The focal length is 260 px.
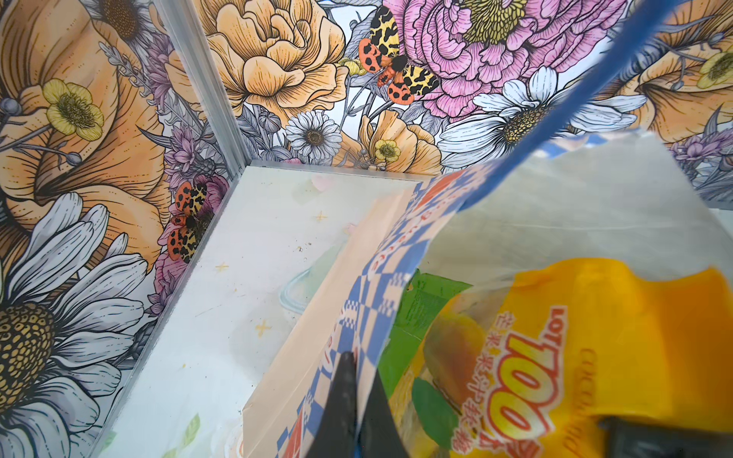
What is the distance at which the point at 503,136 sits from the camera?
0.528 m

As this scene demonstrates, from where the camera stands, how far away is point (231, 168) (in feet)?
2.052

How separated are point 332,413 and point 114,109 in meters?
0.457

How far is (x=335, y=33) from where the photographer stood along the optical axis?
42.7cm

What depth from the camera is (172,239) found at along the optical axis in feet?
1.522

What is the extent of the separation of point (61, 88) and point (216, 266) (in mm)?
286

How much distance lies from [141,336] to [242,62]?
0.476 metres

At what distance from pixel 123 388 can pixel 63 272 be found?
0.675 feet

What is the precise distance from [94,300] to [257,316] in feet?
0.671

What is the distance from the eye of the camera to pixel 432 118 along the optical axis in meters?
0.515

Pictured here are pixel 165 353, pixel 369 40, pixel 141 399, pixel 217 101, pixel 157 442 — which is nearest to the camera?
pixel 157 442

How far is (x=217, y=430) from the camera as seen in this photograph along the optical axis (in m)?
0.329

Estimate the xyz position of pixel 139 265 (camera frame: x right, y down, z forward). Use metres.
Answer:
(-0.340, 0.066, 0.403)

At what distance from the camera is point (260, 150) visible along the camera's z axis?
0.635 m

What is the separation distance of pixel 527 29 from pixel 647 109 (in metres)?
0.279

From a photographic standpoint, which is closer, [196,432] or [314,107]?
[196,432]

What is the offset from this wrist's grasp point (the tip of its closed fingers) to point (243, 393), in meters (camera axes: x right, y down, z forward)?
(-0.154, 0.170, 0.257)

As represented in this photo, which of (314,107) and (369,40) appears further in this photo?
(314,107)

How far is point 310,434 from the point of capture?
95 millimetres

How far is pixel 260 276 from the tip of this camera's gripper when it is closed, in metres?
0.397

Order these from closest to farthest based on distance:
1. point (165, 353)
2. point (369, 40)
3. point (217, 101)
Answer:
1. point (165, 353)
2. point (369, 40)
3. point (217, 101)

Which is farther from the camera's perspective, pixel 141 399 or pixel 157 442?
pixel 141 399

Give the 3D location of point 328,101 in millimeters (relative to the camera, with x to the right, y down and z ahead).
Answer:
(-57, -222, 518)

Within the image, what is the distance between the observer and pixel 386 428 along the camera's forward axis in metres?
0.062

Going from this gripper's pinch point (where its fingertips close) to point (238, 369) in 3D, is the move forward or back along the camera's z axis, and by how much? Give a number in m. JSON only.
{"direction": "forward", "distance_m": 0.274}

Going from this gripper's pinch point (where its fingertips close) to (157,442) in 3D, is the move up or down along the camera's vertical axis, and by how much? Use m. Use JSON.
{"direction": "down", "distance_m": 0.208}

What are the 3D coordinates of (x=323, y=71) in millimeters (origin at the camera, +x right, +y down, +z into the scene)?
(-63, -255, 475)
